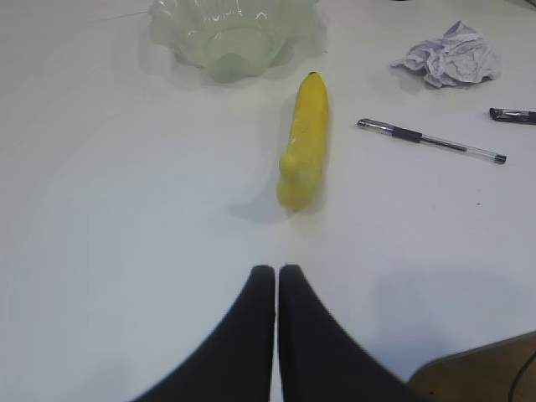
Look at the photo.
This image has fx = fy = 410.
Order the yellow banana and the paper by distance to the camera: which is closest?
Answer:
the yellow banana
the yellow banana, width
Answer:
1.5 in
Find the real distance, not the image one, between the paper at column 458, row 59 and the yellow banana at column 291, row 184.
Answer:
10.9 in
